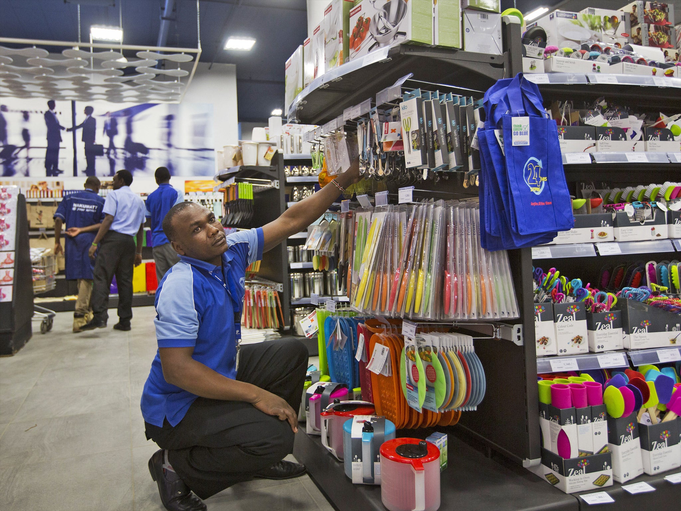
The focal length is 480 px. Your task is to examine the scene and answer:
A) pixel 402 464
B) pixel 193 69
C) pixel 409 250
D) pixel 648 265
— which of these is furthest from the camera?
pixel 193 69

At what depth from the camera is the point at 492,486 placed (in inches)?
68.8

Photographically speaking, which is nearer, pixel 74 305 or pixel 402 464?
pixel 402 464

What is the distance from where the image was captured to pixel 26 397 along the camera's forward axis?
3.63 m

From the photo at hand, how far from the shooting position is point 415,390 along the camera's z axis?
5.91ft

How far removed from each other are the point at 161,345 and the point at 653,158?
242 cm

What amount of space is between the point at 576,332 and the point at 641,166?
4.63ft

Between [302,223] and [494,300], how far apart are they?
1012 millimetres

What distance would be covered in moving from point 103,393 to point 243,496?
82.1 inches

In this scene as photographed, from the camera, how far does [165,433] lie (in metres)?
1.94

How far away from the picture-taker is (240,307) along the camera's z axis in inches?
83.4

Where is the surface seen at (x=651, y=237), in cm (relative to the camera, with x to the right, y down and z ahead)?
(157, -9, 244)

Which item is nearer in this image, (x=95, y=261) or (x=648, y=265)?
(x=648, y=265)

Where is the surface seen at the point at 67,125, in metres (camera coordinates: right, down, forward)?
(-5.23, -2.49, 9.27)

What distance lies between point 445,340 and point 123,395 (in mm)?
2815

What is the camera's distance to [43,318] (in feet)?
19.9

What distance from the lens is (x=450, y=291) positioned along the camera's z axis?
1741 millimetres

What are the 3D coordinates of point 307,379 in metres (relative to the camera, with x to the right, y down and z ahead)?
(-0.18, 0.68, 2.64)

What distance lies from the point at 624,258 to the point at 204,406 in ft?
8.66

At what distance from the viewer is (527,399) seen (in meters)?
1.82

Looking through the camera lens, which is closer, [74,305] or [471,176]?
[471,176]

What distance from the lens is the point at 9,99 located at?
9094 millimetres

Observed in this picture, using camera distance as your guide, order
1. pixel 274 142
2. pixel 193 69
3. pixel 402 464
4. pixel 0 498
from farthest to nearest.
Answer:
1. pixel 193 69
2. pixel 274 142
3. pixel 0 498
4. pixel 402 464
